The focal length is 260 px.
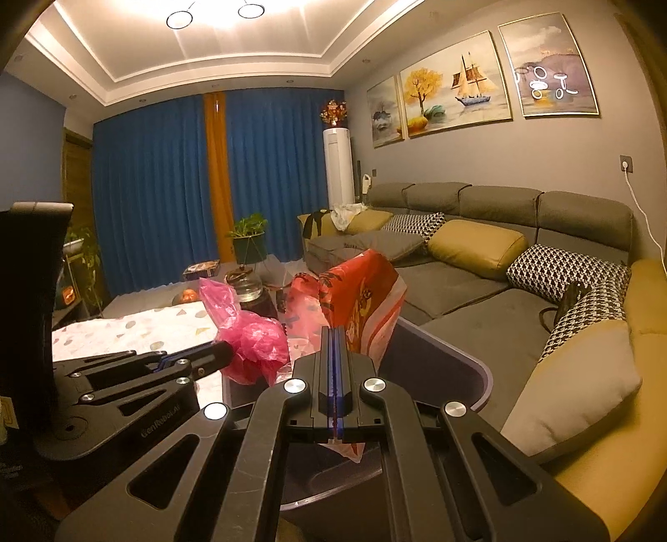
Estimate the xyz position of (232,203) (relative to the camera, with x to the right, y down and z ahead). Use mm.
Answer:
(-1247, -878, 3009)

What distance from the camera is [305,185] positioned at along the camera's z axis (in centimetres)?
331.7

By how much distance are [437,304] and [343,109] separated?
3038 millimetres

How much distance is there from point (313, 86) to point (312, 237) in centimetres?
224.4

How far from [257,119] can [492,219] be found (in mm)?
2982

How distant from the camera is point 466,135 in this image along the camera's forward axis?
164.9 centimetres

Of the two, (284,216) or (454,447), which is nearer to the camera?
(454,447)

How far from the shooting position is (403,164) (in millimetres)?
2505

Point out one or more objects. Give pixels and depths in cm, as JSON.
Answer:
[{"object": "pink bag", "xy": [250, 338], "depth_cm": 16.7}, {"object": "red printed plastic bag", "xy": [358, 304], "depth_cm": 15.7}, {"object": "bin", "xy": [458, 359], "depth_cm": 22.0}]

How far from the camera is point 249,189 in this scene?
120.20 inches

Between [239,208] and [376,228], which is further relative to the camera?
[239,208]

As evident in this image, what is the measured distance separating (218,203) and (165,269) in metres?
1.101

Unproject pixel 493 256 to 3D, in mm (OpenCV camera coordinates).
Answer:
(875, -90, 1194)

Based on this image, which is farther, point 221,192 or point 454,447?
point 221,192

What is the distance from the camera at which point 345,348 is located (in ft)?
0.347

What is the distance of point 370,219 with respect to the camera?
7.918 feet

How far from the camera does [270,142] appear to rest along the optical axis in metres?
3.004

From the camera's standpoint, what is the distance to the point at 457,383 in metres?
0.221
